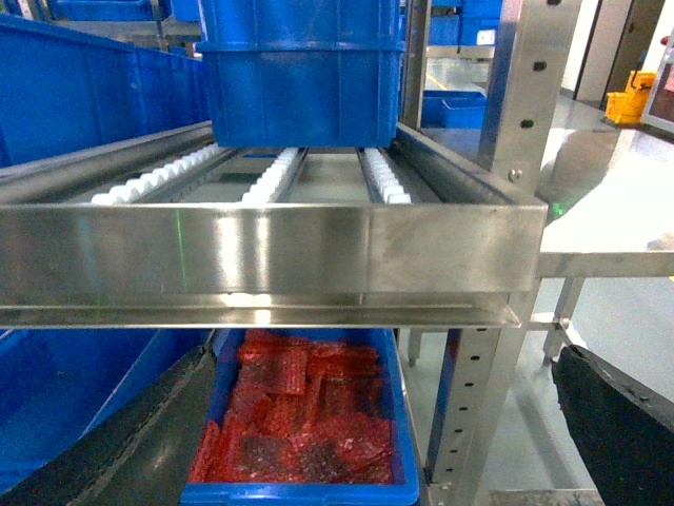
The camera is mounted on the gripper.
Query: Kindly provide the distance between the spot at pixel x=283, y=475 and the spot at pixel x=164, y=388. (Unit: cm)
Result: ~61.9 cm.
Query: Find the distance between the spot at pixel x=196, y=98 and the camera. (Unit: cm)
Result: ~100.8 cm.
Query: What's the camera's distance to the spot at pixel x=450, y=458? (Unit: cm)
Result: ~64.8 cm.
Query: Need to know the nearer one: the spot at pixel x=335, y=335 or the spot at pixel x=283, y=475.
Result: The spot at pixel x=283, y=475.
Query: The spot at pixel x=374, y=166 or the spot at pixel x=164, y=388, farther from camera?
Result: The spot at pixel x=374, y=166.
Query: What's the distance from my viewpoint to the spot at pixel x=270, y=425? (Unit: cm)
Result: ~71.7 cm.
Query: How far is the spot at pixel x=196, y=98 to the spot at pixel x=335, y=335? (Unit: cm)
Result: ~65.0 cm.
